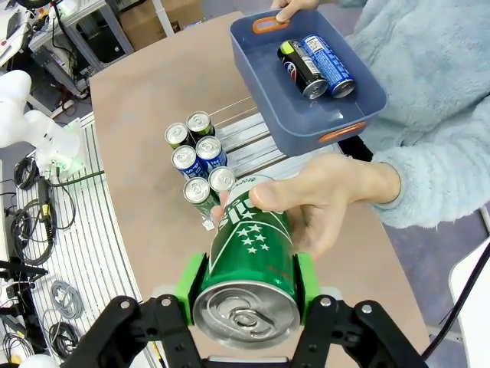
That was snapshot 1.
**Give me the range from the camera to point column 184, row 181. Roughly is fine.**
Maybe 675 mm.

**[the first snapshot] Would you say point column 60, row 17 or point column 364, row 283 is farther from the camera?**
Farther: point column 60, row 17

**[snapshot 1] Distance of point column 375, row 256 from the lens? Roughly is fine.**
The depth is 576 mm.

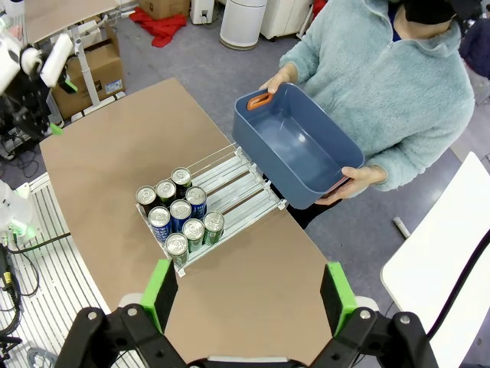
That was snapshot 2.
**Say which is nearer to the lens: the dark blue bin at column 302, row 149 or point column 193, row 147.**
The dark blue bin at column 302, row 149, I think.

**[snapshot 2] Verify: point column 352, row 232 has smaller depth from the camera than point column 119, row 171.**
no

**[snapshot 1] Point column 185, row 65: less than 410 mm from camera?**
no

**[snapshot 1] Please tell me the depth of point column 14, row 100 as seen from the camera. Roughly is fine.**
That's 553 mm.

